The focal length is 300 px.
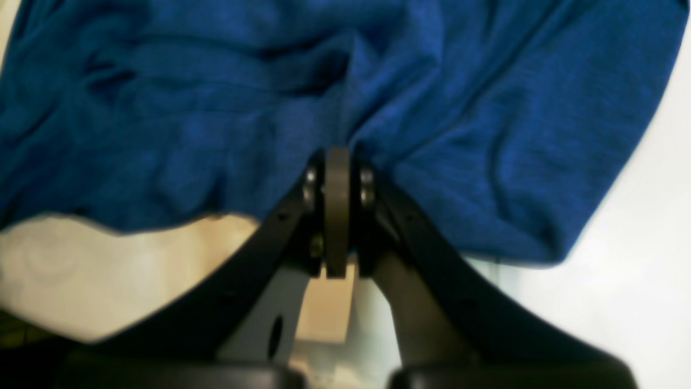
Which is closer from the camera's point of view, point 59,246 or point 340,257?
point 340,257

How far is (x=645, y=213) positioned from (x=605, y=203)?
0.013 m

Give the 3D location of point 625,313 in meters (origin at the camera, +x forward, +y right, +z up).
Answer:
(0.117, 0.112, -0.047)

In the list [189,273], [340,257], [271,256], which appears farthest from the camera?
[189,273]

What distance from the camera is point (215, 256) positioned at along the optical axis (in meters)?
0.184

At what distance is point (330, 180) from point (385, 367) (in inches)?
4.52

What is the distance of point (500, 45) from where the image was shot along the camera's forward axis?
11.8cm

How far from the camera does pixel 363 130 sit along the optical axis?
0.122 meters

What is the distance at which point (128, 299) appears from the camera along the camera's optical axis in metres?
0.223

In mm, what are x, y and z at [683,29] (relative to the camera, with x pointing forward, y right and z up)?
(103, 121, 59)

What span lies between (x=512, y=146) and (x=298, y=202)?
0.088 metres

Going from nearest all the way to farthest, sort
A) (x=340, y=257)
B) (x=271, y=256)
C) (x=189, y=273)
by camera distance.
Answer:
(x=271, y=256) < (x=340, y=257) < (x=189, y=273)

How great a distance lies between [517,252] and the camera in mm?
120

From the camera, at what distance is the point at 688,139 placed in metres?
0.106

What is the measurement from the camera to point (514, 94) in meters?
0.115

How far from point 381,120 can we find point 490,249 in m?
0.068

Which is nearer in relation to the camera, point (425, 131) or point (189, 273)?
point (425, 131)

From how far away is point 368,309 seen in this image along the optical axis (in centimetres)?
15.4

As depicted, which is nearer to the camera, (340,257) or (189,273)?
(340,257)

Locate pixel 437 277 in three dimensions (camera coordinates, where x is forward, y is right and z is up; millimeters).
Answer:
(62, 19, -17)

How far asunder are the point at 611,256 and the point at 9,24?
44.5 centimetres

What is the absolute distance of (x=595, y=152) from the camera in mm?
117

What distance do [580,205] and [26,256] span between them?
1.366 feet
